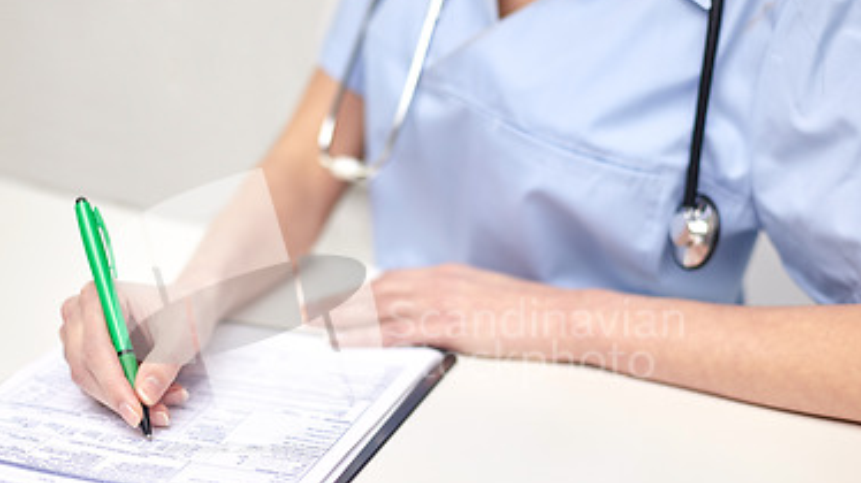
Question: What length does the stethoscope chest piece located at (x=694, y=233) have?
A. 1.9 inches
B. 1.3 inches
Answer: A

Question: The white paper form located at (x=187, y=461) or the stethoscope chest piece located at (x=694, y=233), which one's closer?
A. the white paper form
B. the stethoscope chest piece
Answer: A

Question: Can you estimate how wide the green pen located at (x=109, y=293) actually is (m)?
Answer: 0.010 metres

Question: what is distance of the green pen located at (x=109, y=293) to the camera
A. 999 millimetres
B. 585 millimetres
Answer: A

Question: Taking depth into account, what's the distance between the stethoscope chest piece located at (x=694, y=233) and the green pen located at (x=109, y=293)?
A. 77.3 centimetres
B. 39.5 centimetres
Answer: B

